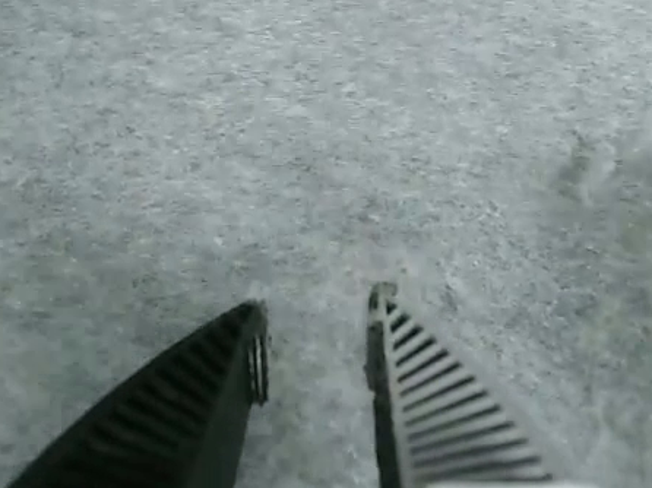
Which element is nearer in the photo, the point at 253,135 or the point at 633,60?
the point at 253,135

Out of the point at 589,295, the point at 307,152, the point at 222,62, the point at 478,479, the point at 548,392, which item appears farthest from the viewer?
the point at 222,62

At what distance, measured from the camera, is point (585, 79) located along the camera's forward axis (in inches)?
12.87

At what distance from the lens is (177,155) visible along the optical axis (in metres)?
0.274

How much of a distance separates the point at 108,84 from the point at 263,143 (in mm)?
82

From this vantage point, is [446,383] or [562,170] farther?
[562,170]

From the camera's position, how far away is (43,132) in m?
0.277

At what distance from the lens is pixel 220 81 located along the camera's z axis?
12.08 inches

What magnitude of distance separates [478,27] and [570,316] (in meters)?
0.179

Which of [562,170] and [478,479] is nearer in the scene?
[478,479]

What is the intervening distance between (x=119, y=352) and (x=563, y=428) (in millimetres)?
143

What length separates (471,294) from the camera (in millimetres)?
242

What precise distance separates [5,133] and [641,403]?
0.263 meters

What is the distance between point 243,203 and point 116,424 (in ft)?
0.560

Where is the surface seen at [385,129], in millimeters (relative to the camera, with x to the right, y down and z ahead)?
(26, -51, 294)

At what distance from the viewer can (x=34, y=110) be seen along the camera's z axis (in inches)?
11.21

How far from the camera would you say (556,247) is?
25.9 centimetres

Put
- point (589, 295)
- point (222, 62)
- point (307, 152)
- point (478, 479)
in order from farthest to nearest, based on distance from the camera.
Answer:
point (222, 62) > point (307, 152) > point (589, 295) > point (478, 479)

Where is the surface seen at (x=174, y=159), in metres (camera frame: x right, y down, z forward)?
(-0.063, -0.035, 0.272)

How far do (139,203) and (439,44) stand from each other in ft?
0.583

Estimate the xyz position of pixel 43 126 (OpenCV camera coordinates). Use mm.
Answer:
(-122, -51, 279)

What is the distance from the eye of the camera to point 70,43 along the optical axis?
0.316m

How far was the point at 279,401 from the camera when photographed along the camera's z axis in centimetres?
21.1
